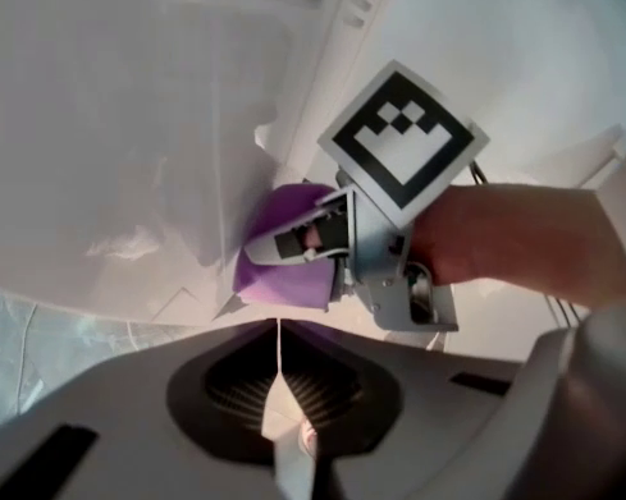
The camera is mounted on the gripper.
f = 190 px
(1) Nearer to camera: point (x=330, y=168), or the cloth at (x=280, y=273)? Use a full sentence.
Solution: In the depth comparison of point (x=330, y=168) and the cloth at (x=280, y=273), the closer one is the cloth at (x=280, y=273).
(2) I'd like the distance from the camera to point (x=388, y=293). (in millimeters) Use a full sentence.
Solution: The depth of point (x=388, y=293) is 148 mm.
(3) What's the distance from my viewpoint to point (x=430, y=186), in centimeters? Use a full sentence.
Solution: Seen from the camera, point (x=430, y=186) lies at a depth of 10.7 cm.
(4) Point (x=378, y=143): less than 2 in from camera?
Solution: no
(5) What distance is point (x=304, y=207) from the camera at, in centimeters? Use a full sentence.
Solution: Point (x=304, y=207) appears at a camera distance of 15.9 cm.
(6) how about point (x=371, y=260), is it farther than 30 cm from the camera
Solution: no
